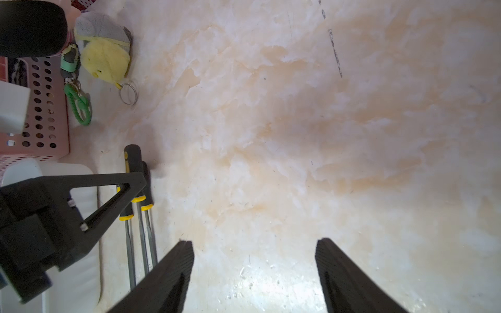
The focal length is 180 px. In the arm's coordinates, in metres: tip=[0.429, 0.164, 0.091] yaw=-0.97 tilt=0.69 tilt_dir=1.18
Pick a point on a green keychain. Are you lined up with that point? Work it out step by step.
Green keychain: at (78, 105)
Spot straight below the gripper: (286, 220)
Offset right in the image ≈ -0.363 m
Offset up in the image ≈ 0.150 m
Image right, in the arm's axes = (cos(yaw), sin(yaw)) = (cos(-0.97), sin(-0.97)) = (0.565, -0.825)
Image up, in the arm's axes = (-sin(yaw), cos(yaw)) = (0.825, 0.565)
Move = offset right · image right + offset up · image up = -0.363 · (0.565, -0.825) + 0.150 · (0.825, 0.565) = (-0.081, 0.384) m
New position = tip + move = (0.429, 0.164) + (-0.081, 0.384) = (0.348, 0.548) m
Distance to move = √((-0.081)² + 0.384²) = 0.392 m
Lined up (within 0.02 m)? 0.392 ≥ 0.02, so no
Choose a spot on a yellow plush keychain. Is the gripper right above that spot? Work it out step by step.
Yellow plush keychain: at (105, 59)
Spot straight below the gripper: (286, 220)
Offset right in the image ≈ -0.228 m
Offset up in the image ≈ 0.180 m
Image right, in the arm's axes = (cos(yaw), sin(yaw)) = (cos(-0.97), sin(-0.97)) = (0.565, -0.825)
Image up, in the arm's axes = (-sin(yaw), cos(yaw)) = (0.825, 0.565)
Move = offset right · image right + offset up · image up = -0.228 · (0.565, -0.825) + 0.180 · (0.825, 0.565) = (0.020, 0.290) m
New position = tip + move = (0.429, 0.164) + (0.020, 0.290) = (0.449, 0.454) m
Distance to move = √(0.020² + 0.290²) = 0.291 m
Lined up (within 0.02 m)? 0.291 ≥ 0.02, so no
